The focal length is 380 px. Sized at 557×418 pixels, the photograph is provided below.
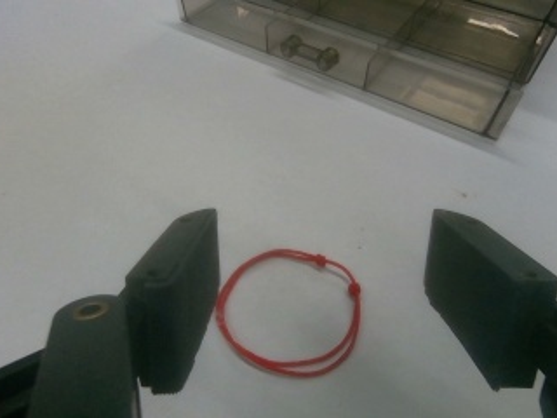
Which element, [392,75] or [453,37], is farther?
[453,37]

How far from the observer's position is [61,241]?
16.5 centimetres

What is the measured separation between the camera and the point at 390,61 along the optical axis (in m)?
0.202

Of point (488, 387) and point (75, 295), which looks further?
point (75, 295)

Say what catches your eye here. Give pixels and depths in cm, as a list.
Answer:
- small handle (310,53): 22.2 cm

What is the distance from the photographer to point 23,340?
0.456ft

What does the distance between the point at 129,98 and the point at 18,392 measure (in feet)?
0.638

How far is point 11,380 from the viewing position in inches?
2.38

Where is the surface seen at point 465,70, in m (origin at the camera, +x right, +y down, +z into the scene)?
(0.122, -0.090, 0.242)

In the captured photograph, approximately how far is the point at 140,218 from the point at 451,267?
0.134 meters

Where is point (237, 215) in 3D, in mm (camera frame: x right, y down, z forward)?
(-18, 3, 173)

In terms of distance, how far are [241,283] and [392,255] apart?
0.212 ft

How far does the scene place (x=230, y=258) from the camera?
0.159m

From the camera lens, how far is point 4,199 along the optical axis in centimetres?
18.0

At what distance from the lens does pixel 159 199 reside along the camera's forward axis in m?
0.178

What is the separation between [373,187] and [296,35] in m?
0.108

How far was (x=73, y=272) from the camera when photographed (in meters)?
0.156

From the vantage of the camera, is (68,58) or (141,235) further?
(68,58)
